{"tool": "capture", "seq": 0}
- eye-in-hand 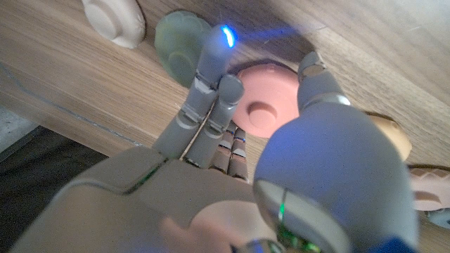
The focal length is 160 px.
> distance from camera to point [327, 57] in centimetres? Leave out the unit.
11.7
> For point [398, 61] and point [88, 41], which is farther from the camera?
point [88, 41]
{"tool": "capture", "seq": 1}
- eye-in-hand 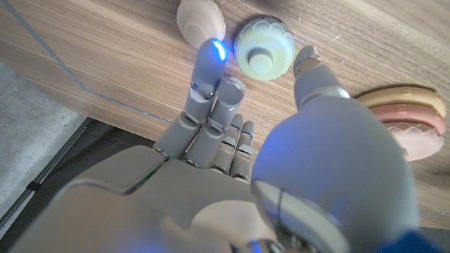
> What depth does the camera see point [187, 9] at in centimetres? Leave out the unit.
14.3
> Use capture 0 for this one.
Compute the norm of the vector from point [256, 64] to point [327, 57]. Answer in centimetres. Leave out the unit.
5.5
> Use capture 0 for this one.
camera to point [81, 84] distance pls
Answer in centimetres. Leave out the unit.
25.6
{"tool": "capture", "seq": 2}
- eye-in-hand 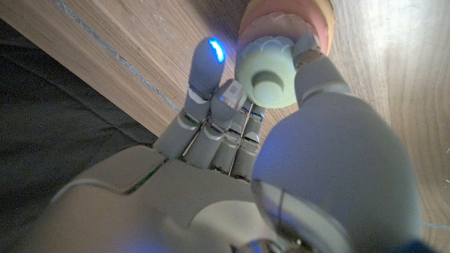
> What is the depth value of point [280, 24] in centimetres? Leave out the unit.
11.3
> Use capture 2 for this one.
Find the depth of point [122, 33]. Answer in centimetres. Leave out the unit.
25.3
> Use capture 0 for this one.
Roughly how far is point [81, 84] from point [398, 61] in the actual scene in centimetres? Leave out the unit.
38.8
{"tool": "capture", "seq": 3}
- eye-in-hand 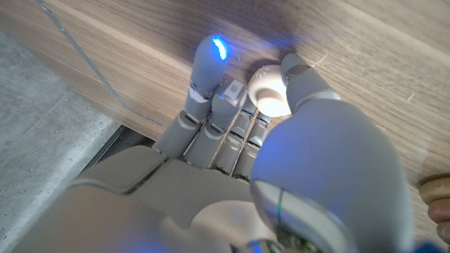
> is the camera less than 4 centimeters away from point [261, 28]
no
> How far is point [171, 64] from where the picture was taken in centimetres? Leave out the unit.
14.9
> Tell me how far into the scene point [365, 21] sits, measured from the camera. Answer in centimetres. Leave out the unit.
7.1
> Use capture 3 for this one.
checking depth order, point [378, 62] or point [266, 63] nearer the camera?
point [378, 62]
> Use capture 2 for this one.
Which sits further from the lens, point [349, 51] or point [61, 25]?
point [61, 25]
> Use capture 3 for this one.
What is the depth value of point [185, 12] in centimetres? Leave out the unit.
10.3
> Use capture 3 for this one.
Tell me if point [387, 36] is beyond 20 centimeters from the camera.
no
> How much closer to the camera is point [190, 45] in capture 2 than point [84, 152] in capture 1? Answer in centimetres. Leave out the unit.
38.4
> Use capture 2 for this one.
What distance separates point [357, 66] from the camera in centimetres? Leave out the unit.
16.1
